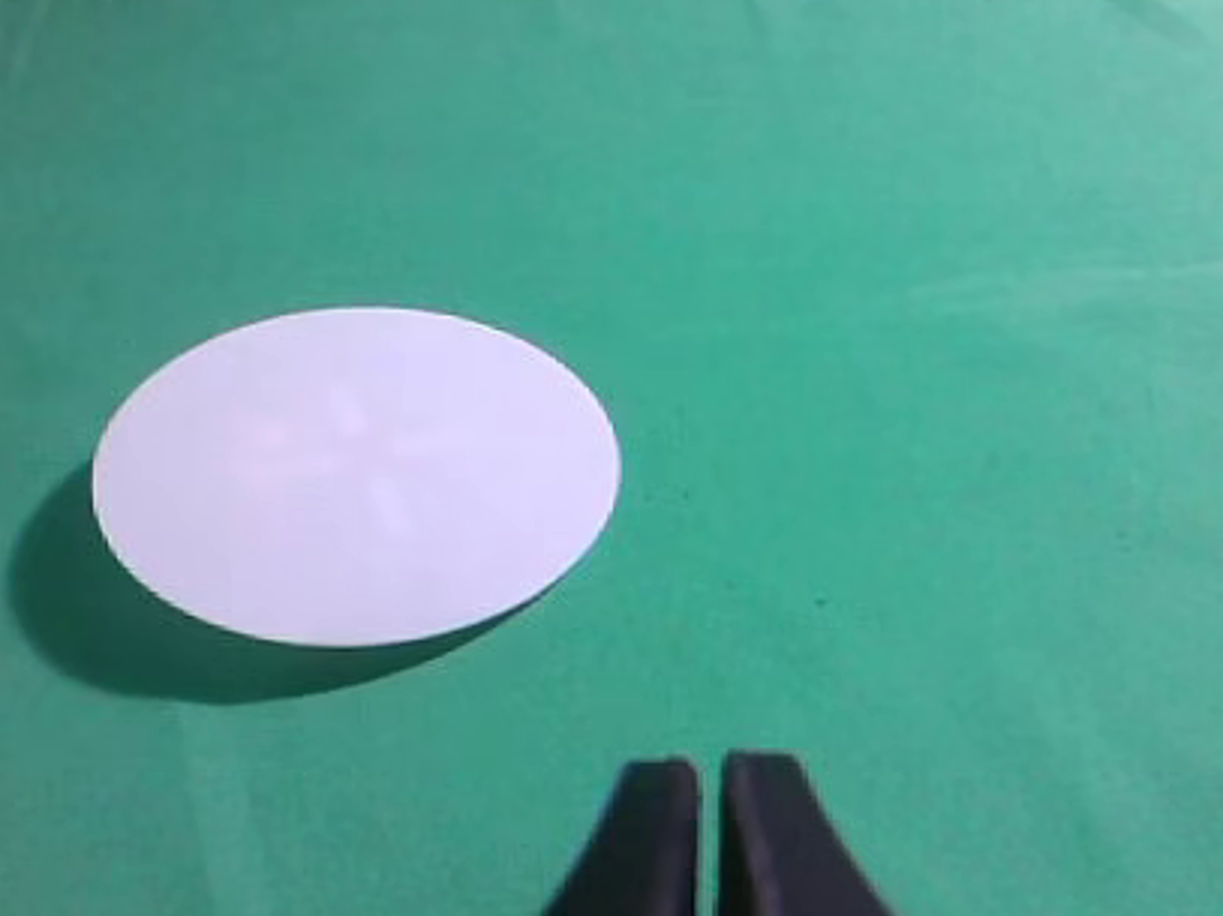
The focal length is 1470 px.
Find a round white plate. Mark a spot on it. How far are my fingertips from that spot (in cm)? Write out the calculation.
Where the fingertips would meet: at (717, 870), depth ≈ 12.0 cm
Round white plate: at (365, 473), depth ≈ 34.3 cm
Ahead = object depth − fingertip depth = 34.3 − 12.0 = 22.3 cm
Right of the fingertips ≈ -7.7 cm
Down from the fingertips ≈ -3.4 cm
Total distance = √(ahead² + right² + down²) = √(22.3² + (-7.7)² + (-3.4)²) = 23.8 cm
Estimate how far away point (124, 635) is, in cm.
31.5
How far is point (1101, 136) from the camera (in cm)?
46.5
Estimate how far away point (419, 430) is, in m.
0.354
